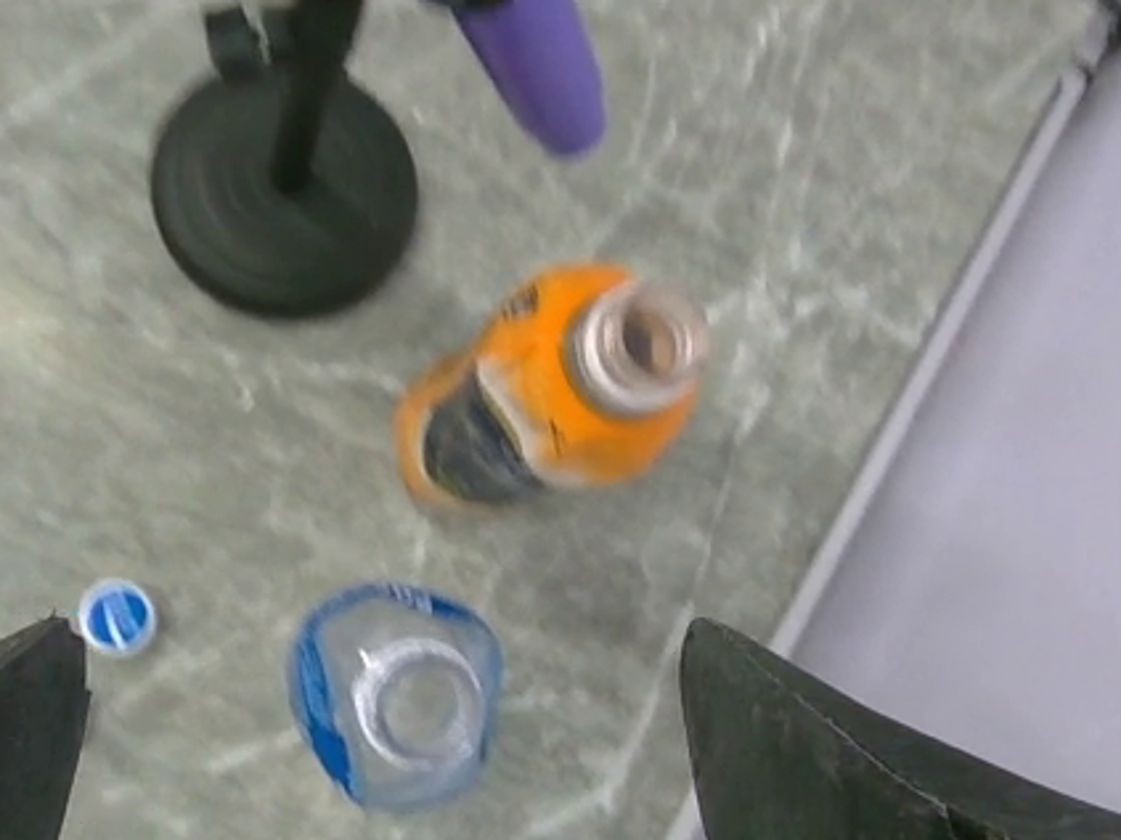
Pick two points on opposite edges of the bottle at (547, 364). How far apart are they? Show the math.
Actual span ~ 6.0 cm
Endpoints: (532, 281), (570, 486)
Span in pixels = sqrt((570 - 532)**2 + (486 - 281)**2) = 208 px
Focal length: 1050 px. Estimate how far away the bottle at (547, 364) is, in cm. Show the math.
Distance from the camera = focal length * actual span / span in pixels = 1050 * 6.0 / 208 = 30.3 cm
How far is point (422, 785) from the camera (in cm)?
27.2
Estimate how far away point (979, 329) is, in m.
0.533
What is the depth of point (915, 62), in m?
0.523
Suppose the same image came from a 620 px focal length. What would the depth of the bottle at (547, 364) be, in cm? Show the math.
Distance from the camera = focal length * actual span / span in pixels = 620 * 6.0 / 208 = 17.9 cm
